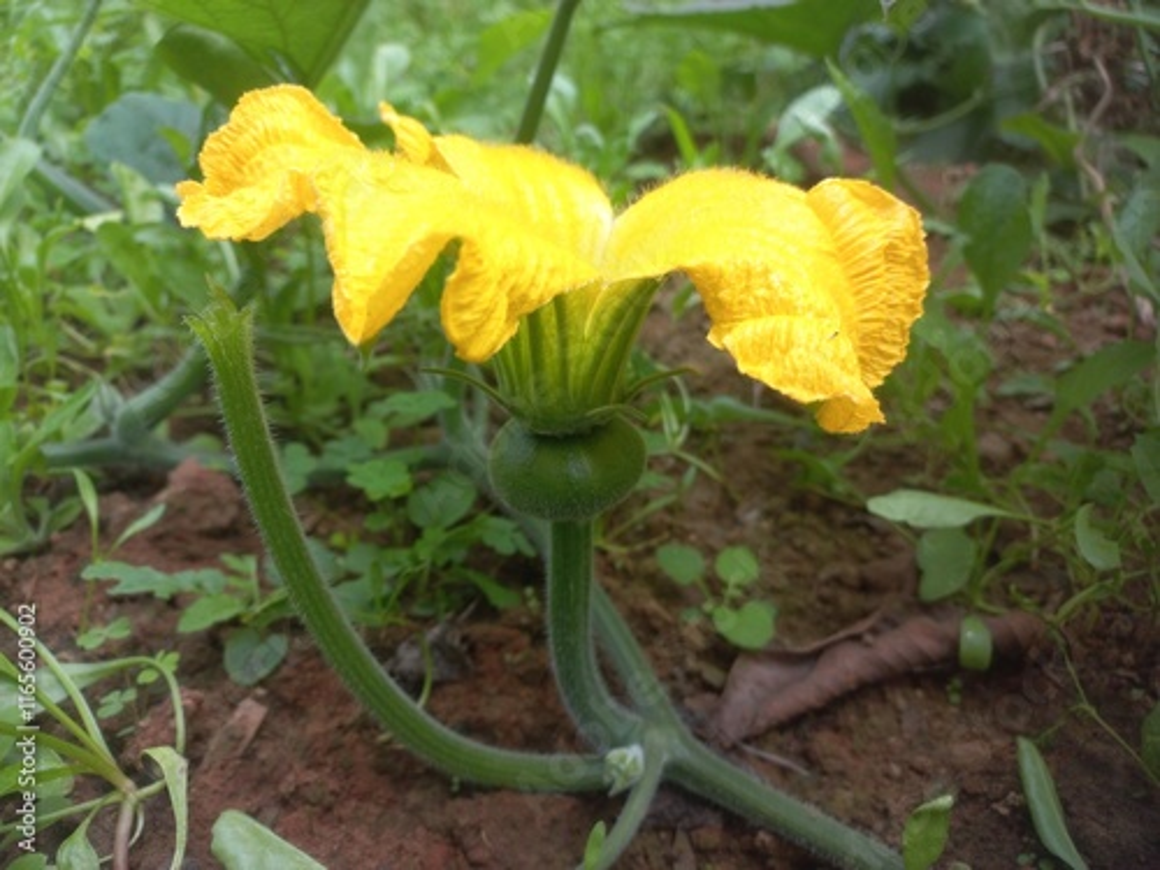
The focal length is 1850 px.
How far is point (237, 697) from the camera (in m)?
0.447
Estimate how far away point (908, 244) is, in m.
0.365
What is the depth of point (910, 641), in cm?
47.0
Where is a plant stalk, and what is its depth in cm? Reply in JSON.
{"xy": [321, 599], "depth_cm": 38.6}
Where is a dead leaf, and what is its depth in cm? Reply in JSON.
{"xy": [850, 667], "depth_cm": 46.7}
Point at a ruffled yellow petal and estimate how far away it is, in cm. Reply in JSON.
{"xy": [414, 235], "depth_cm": 32.7}
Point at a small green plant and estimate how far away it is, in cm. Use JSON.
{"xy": [214, 606], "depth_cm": 44.2}
